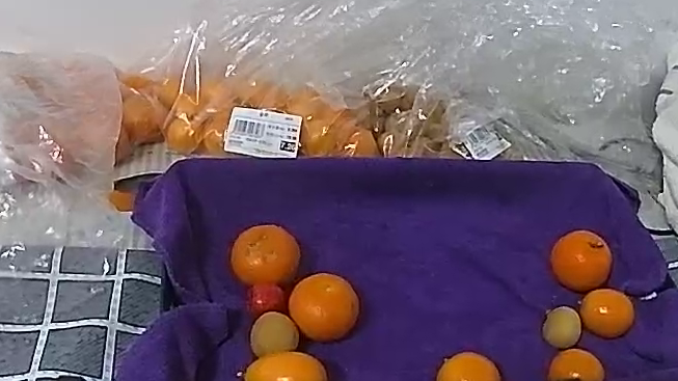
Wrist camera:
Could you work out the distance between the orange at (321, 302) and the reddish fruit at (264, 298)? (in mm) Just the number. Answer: 34
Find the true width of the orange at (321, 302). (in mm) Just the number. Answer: 39
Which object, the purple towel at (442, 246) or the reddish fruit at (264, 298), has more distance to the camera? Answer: purple towel
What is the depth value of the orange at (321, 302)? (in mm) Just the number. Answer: 355
